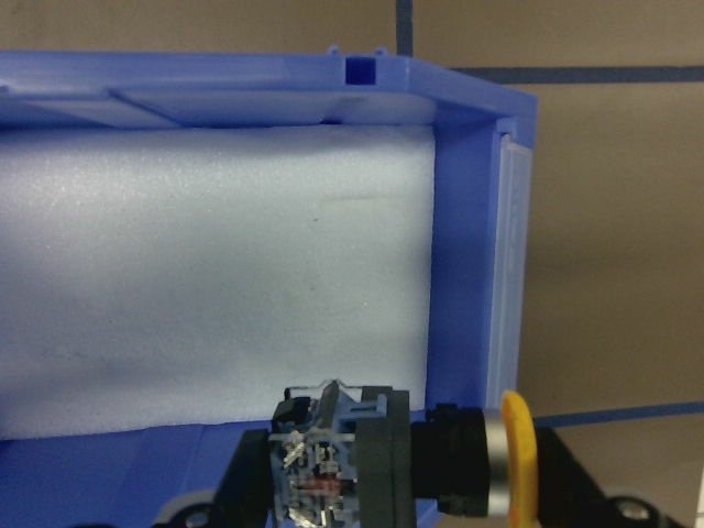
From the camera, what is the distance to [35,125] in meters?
0.263

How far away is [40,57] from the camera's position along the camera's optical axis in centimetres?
16.6

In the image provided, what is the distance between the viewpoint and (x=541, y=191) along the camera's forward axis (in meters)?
0.345

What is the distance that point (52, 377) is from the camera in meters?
0.291

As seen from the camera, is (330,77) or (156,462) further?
(156,462)

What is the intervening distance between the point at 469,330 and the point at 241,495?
0.187 m

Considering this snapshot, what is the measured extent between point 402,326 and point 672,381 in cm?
23.1

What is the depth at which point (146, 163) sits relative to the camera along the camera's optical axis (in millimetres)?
277

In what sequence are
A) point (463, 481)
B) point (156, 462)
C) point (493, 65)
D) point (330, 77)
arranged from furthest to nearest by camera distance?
1. point (493, 65)
2. point (156, 462)
3. point (330, 77)
4. point (463, 481)

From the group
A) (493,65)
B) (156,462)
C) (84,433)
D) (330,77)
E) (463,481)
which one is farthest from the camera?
(493,65)

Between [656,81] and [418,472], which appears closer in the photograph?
[418,472]

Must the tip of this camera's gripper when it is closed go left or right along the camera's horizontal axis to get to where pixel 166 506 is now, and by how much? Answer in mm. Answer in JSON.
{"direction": "left", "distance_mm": 96}

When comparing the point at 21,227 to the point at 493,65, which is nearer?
the point at 21,227

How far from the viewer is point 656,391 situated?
39.0 cm

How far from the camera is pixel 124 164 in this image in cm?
27.5

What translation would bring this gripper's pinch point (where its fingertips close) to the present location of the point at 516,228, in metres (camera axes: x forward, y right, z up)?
(0.095, 0.068, 0.076)

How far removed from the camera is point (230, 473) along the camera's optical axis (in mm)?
125

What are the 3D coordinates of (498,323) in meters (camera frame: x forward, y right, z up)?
(0.265, 0.074, -0.032)

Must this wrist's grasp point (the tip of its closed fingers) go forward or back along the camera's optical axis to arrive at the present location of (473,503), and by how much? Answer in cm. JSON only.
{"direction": "back", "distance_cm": 2.1}

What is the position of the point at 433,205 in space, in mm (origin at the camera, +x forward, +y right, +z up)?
(301, 46, 34)

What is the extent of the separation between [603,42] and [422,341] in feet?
0.746

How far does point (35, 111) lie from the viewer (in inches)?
8.41

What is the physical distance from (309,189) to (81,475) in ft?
0.624

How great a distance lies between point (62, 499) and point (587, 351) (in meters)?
0.341

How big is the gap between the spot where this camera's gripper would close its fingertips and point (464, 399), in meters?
0.139

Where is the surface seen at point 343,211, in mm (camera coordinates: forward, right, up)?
(299, -8, 30)

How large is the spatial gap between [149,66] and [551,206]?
271mm
